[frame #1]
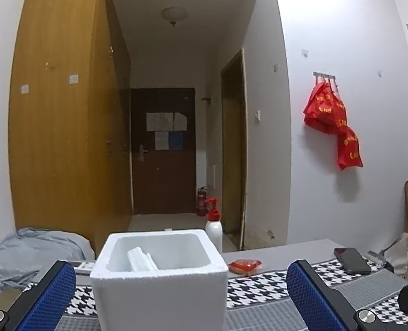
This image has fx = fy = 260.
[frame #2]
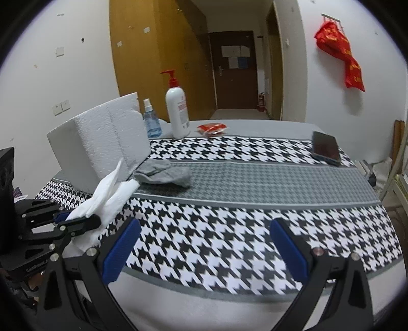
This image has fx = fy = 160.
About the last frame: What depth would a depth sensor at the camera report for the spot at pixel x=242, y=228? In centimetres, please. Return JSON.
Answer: {"answer_cm": 18}
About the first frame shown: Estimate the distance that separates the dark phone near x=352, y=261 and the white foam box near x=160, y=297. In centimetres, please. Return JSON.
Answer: {"answer_cm": 58}
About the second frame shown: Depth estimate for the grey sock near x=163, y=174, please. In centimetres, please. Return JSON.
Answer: {"answer_cm": 27}
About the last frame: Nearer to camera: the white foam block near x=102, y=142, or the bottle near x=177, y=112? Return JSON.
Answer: {"answer": "white foam block"}
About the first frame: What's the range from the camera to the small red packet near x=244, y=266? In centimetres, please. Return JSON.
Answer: {"answer_cm": 60}
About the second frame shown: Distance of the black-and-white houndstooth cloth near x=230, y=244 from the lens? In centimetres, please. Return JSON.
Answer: {"answer_cm": 16}
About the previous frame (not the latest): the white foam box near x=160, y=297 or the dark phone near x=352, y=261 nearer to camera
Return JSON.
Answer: {"answer": "white foam box"}
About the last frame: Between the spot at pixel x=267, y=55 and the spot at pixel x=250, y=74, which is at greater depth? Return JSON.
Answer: {"answer": "spot at pixel x=250, y=74"}
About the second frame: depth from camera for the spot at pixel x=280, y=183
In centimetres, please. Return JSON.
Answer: {"answer_cm": 24}
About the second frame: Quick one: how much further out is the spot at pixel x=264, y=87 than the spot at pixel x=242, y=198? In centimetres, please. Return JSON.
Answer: {"answer_cm": 274}
